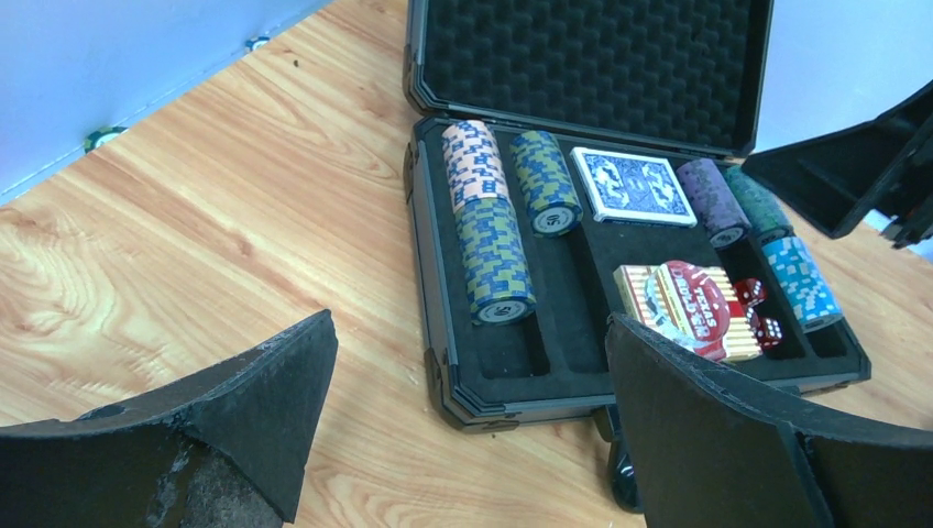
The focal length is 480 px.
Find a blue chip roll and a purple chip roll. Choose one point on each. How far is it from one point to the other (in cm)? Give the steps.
Blue chip roll: at (818, 310), depth: about 34.5 cm
Purple chip roll: at (721, 213), depth: about 36.6 cm
Offset in the image plane: about 9.5 cm
Depth offset = 36.6 - 34.5 = 2.1 cm
Distance = sqrt(offset in the image plane^2 + depth offset^2) = sqrt(9.5^2 + 2.1^2) = 9.7 cm
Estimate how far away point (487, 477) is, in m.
0.268
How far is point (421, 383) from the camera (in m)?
0.284
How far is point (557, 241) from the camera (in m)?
0.335
